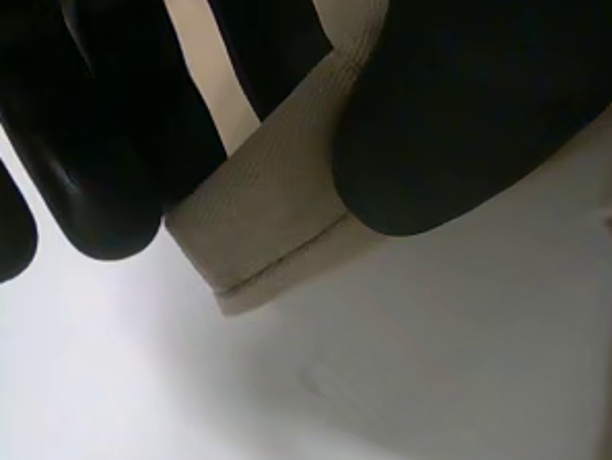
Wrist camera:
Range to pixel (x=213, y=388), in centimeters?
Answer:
Approximately 20.2 centimeters.
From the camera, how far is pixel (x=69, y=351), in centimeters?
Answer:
Roughly 25.7 centimeters.
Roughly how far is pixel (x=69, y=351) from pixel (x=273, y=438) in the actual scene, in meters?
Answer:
Approximately 0.103 meters.
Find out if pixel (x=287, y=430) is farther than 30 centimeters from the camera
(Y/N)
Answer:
N
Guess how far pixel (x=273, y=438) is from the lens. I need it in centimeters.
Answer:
18.2 centimeters from the camera.
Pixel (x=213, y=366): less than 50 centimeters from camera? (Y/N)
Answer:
Y
